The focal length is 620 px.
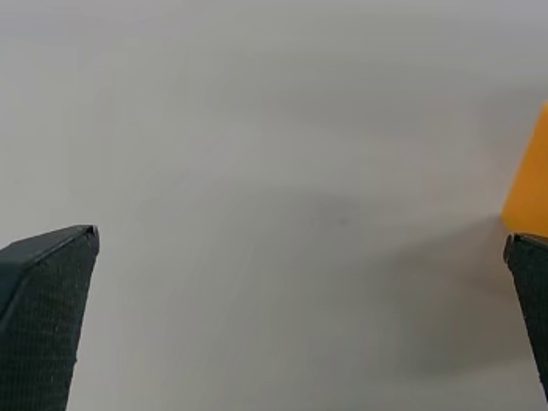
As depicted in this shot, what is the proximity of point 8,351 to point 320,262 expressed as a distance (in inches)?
3.60

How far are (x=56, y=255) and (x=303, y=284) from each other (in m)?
0.072

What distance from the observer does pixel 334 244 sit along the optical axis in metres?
0.152

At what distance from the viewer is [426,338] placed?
5.13 inches

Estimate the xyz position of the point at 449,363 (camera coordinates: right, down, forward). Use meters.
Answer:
(0.036, 0.032, 0.125)

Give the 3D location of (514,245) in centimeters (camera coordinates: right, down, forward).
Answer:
(4.0, 0.7, 10.3)

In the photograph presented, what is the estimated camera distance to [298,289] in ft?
0.469

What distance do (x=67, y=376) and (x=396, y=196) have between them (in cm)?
10.1

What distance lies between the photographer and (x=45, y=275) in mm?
78

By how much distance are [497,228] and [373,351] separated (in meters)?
0.048

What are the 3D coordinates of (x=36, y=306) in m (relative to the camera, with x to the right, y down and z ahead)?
(-0.029, 0.012, 0.074)

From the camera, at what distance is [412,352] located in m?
0.129

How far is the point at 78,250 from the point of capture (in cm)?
9.2

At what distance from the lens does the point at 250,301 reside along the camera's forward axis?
140mm

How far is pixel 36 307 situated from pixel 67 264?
1.4 centimetres

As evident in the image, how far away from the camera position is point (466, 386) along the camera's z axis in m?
0.120

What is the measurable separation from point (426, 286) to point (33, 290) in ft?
0.306

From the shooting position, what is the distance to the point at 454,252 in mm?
147
